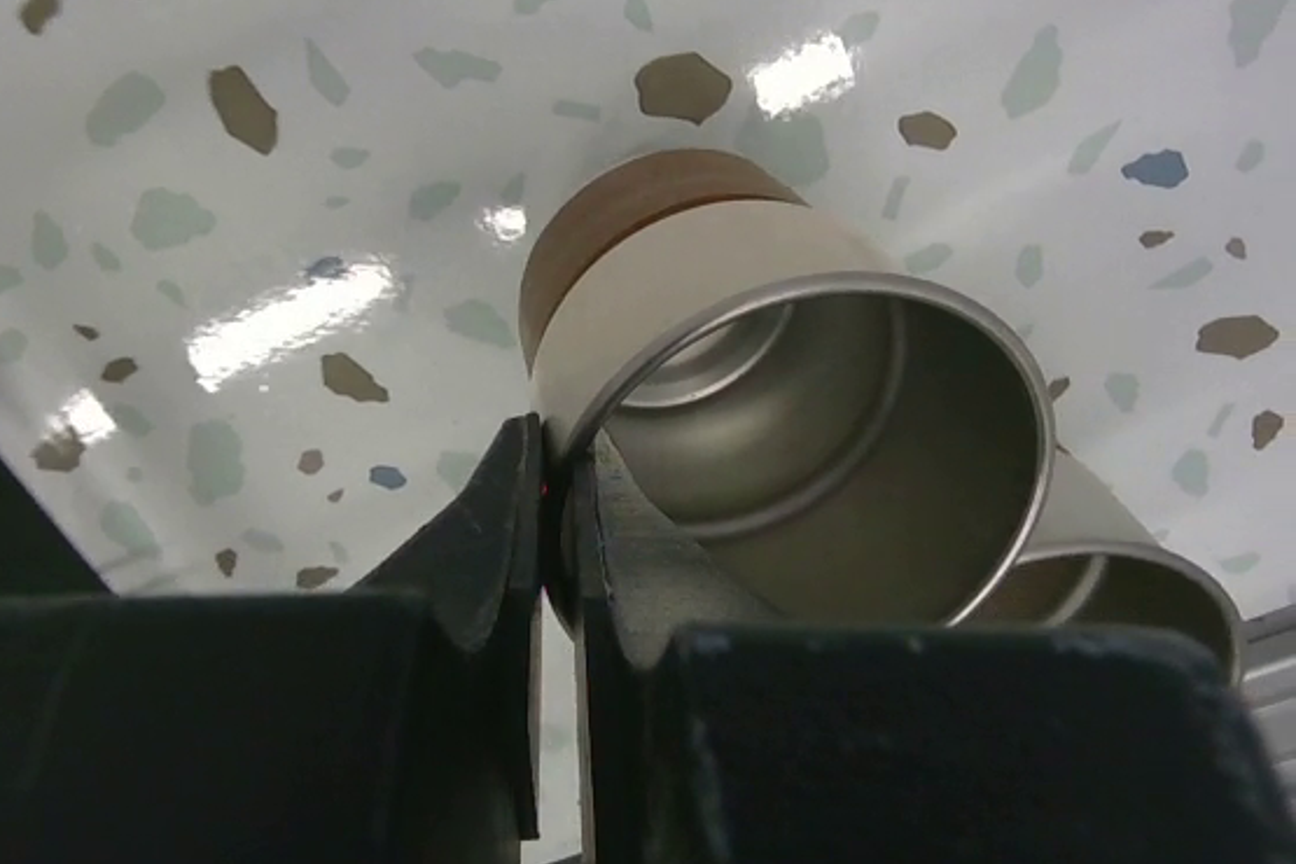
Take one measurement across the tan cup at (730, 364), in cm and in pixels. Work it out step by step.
Actual size ≈ 10.0 cm
Endpoints: (538, 244), (1021, 546)
Apparent size = √((1021 - 538)² + (546 - 244)²) = 570 px
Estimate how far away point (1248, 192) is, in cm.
21.9
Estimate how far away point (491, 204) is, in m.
0.22
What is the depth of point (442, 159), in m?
0.21
